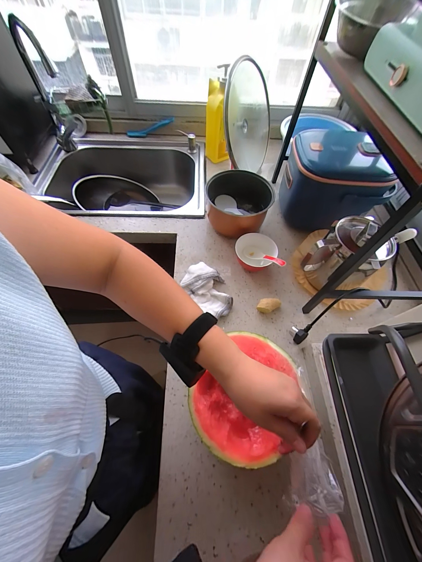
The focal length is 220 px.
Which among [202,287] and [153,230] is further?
[153,230]

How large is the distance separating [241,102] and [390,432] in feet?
3.234

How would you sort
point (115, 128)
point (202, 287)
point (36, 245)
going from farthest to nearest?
1. point (115, 128)
2. point (202, 287)
3. point (36, 245)

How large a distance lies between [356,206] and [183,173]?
711 mm

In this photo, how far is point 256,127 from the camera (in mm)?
845

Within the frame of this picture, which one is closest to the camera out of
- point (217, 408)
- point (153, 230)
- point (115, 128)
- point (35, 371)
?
point (35, 371)

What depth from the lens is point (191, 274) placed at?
563 mm

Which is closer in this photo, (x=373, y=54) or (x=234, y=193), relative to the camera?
(x=373, y=54)

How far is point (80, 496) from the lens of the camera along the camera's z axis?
0.224m

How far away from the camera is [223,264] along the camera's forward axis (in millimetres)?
632

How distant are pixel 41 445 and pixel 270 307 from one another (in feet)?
1.538

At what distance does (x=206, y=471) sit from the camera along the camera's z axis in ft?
1.310

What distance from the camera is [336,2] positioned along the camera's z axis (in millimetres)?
442

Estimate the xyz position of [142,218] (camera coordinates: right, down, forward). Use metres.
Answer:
(-0.219, -0.202, 0.704)

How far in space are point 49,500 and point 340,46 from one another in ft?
2.722

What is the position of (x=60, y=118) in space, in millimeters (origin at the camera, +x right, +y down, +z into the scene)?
(-535, -578, 777)

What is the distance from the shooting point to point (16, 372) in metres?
0.157

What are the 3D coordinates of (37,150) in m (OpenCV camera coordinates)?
(-0.716, -0.537, 0.901)

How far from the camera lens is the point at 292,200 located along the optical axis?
2.172 feet

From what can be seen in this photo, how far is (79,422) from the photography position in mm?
203

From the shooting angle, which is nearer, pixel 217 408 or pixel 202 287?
pixel 217 408

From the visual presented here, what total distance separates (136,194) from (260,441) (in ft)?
3.275

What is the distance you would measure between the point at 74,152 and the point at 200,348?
1.025m
